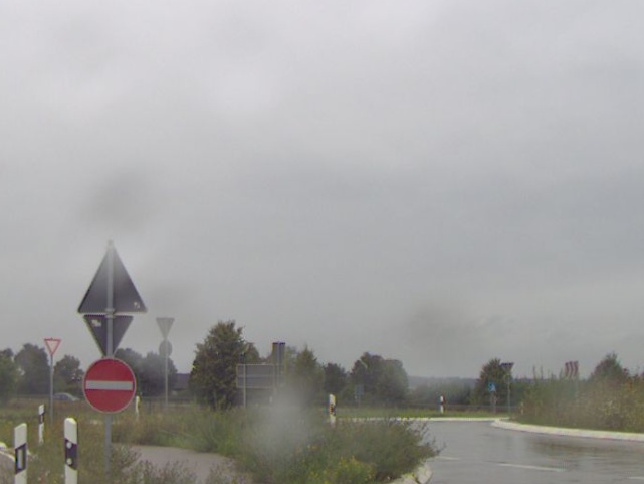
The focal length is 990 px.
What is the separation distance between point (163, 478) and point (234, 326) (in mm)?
49257

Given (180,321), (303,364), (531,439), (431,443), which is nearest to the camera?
(180,321)

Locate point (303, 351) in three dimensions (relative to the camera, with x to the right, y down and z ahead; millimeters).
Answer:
(-1429, 7575, 72741)

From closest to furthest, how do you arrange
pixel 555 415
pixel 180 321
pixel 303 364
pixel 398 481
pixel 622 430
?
pixel 180 321 → pixel 398 481 → pixel 622 430 → pixel 555 415 → pixel 303 364

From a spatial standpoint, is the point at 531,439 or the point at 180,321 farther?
the point at 531,439

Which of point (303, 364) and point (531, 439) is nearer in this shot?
point (531, 439)

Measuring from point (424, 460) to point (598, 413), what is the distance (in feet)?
43.0

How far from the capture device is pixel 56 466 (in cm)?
1000

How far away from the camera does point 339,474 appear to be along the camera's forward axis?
1356 cm

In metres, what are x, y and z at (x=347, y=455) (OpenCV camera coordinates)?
(0.35, 2.88, 14.07)

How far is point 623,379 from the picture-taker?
113 ft

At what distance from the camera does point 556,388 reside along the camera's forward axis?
3564 cm

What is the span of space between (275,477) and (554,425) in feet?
54.8

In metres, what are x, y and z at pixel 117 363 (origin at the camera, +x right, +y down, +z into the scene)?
(-2.27, 1.27, 10.79)

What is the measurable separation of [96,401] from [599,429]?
1906cm

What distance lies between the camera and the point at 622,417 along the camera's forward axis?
28619 mm

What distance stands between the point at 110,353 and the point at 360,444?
536 cm

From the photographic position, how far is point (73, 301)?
35.5 ft

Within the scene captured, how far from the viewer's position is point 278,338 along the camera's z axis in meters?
43.0

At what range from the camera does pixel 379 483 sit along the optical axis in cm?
1386

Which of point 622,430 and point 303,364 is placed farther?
point 303,364

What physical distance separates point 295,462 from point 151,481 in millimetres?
3377

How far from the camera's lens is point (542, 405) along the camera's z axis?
33697mm
